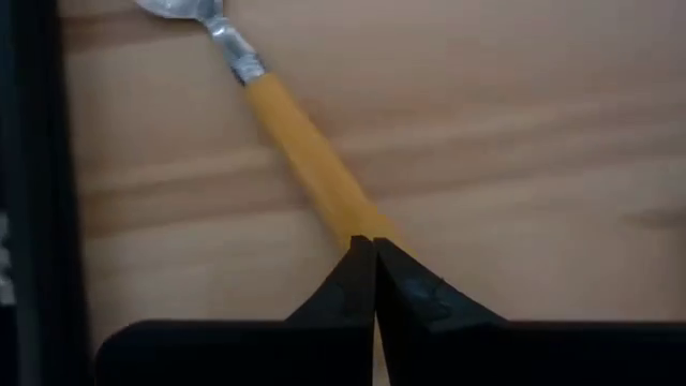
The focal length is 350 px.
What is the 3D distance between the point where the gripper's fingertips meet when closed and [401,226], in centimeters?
2.1

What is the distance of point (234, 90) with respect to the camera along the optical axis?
0.130 m

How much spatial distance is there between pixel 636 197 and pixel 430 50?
0.309 feet

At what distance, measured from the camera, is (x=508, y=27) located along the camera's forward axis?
0.428 ft

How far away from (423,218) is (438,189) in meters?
0.012

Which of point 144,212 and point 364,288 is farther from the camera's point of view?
point 144,212

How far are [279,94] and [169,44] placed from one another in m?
0.048

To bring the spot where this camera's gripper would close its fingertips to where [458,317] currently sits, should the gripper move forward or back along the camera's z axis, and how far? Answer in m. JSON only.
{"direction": "back", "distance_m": 0.050}

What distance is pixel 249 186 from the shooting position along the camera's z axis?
0.127 m

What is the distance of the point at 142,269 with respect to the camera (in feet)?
0.409

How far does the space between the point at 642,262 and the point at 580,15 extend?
9.5 cm

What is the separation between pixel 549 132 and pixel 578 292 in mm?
59

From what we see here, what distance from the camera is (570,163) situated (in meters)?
0.128

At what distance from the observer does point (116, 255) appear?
12.5 cm

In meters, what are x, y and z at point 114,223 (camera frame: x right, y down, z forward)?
(-0.085, 0.010, 0.126)

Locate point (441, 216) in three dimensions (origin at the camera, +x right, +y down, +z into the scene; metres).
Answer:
(0.035, 0.007, 0.126)

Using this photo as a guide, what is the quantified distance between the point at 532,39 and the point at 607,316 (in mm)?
106

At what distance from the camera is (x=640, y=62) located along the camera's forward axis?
0.429 ft

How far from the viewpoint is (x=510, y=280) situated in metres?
0.125

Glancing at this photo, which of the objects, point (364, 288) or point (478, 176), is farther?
point (478, 176)

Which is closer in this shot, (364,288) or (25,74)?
(364,288)

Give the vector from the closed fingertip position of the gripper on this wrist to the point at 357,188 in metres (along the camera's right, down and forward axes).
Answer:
(-0.006, -0.022, 0.016)

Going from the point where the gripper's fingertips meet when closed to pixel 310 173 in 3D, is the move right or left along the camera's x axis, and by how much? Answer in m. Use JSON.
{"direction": "left", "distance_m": 0.022}

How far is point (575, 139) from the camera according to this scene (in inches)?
5.07

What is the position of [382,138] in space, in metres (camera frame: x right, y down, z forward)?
(0.014, -0.021, 0.128)
